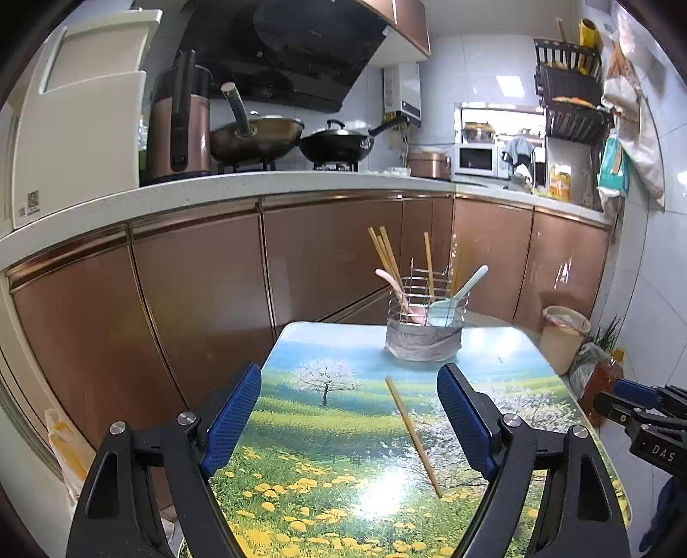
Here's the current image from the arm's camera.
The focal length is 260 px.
Report the depth difference of the spot at 267,275 with respect to the spot at 269,367. [inches] Format: JSON -> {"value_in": 2.8}
How far away from the viewer does the spot at 543,286 sit? [inches] Format: JSON -> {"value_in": 43.2}
Which one is deeper in the image, the spot at 488,238 or the spot at 221,107? Format: JSON -> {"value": "spot at 488,238"}
What's the camera depth reading for the spot at 530,283? [inches] Format: JSON -> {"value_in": 44.9}
i need the depth for the spot at 525,201
[inches] Format: JSON -> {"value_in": 40.6}
